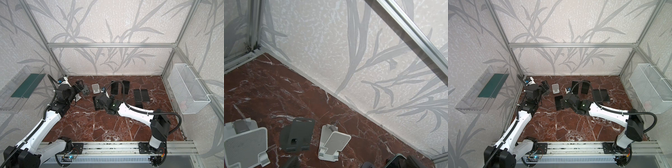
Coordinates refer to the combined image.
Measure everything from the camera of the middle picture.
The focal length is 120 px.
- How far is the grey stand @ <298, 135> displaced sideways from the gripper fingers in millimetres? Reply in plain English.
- It comes to 138 mm to the left.
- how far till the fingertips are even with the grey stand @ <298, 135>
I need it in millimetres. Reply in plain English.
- The grey stand @ <298, 135> is 169 mm ahead.
